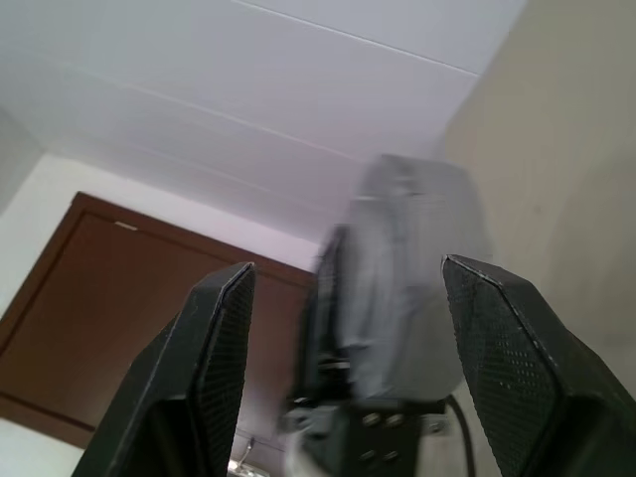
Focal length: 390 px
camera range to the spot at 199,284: 8.2 cm
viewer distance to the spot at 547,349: 6.3 cm
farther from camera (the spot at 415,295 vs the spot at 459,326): the spot at 415,295
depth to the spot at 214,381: 6.6 cm
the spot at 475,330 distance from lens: 8.4 cm
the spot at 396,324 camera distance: 12.3 cm
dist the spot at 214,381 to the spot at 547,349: 5.5 cm
